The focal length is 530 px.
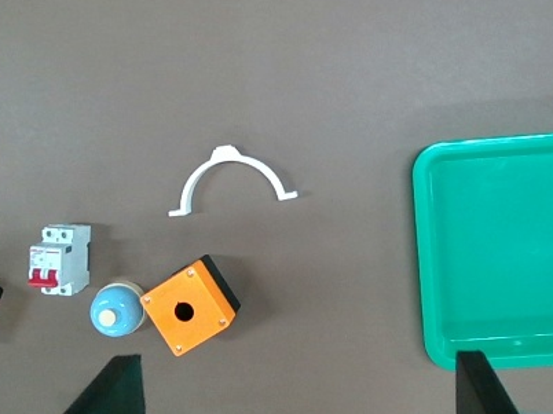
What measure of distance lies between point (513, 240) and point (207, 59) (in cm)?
41.4

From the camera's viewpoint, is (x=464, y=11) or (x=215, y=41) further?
(x=215, y=41)

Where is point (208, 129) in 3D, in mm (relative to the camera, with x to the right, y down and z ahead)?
(-79, -91, 634)

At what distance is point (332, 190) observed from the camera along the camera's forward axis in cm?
62.1

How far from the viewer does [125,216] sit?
0.665 metres

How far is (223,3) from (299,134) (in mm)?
175

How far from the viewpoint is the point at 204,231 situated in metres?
0.652

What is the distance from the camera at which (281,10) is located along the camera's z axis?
23.64 inches

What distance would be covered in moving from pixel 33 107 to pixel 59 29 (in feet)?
0.324

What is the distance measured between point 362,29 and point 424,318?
1.106 feet

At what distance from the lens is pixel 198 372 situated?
0.678 m

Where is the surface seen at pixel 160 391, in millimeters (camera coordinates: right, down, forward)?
(-141, 225, 689)

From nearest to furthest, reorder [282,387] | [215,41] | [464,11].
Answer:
[464,11] < [215,41] < [282,387]

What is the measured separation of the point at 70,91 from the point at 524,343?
24.04 inches

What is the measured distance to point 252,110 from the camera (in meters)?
0.622

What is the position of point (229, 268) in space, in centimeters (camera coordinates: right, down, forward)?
(-5.5, 7.3, 65.4)

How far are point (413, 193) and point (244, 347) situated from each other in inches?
10.87

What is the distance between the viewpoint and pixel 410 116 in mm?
595

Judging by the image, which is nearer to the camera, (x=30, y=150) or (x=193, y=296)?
(x=193, y=296)

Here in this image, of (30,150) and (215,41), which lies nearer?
(215,41)

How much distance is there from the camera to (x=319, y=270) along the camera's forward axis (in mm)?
637

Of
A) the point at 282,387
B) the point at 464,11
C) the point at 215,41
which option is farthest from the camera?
the point at 282,387

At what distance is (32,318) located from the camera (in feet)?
2.301
